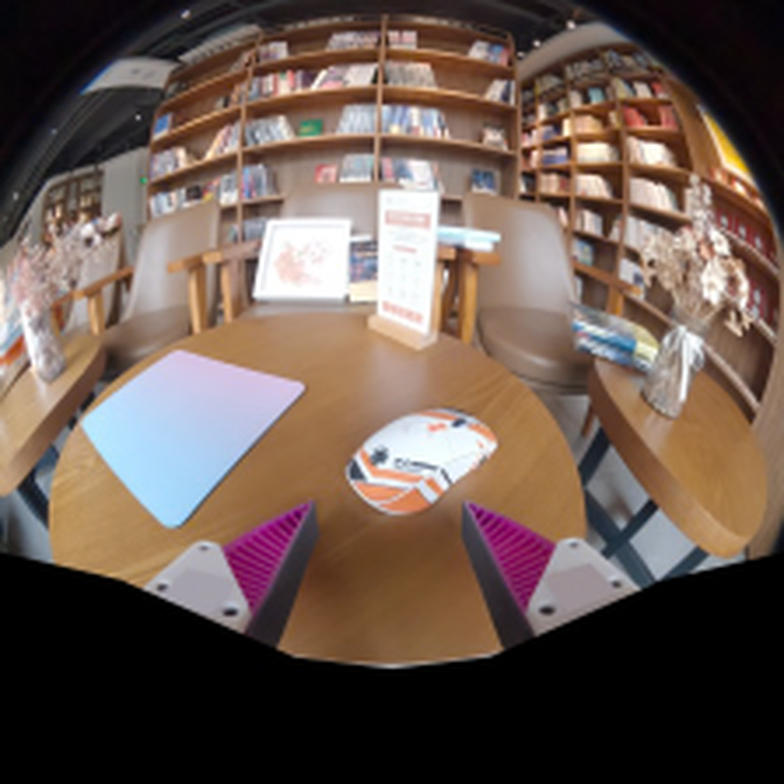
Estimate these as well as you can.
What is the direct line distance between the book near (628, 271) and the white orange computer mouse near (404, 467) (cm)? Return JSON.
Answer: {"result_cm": 240.0}
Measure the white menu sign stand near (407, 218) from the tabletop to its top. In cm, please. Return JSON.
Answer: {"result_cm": 19.9}
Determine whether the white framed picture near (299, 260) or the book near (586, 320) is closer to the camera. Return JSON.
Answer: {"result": "book"}
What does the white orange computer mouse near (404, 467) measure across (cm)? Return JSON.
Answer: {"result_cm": 6.0}
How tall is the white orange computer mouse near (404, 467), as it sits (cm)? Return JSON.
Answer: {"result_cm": 3.6}
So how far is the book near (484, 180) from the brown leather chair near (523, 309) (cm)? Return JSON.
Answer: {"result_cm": 124.3}
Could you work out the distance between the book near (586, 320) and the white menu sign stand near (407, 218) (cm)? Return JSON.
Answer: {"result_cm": 36.2}
